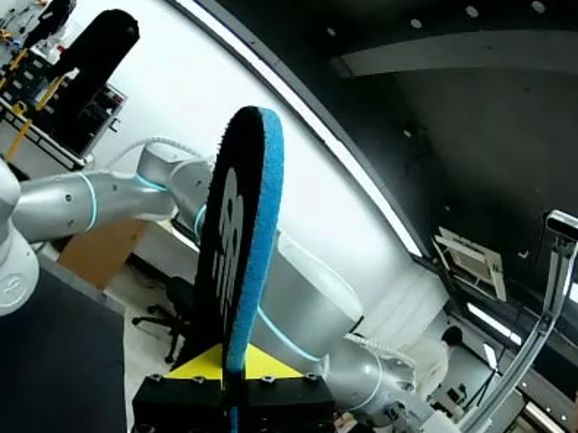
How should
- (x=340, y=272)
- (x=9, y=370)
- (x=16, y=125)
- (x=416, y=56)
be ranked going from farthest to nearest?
(x=340, y=272) → (x=16, y=125) → (x=416, y=56) → (x=9, y=370)

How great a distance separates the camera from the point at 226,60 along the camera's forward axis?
299.8 cm

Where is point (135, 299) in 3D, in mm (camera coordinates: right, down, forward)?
(-1490, 818, 2690)

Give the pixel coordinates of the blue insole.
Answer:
(249, 221)

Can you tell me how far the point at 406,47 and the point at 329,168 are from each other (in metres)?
2.103

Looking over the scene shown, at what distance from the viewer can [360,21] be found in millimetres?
2464

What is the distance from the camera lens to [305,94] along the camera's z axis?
10.322 ft

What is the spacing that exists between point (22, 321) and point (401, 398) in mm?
857

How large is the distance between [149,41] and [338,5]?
6.286ft

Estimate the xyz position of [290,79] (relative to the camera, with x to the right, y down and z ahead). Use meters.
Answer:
(0.055, -1.428, 3.024)

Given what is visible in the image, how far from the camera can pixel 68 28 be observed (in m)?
2.104

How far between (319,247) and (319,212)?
0.481m

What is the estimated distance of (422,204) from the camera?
418.4 cm

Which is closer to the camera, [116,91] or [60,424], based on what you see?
[60,424]

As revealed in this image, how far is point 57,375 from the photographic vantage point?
1.536ft

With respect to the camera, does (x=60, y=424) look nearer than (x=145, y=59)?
Yes

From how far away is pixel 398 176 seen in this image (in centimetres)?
389.7

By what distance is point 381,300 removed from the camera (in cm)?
493.6
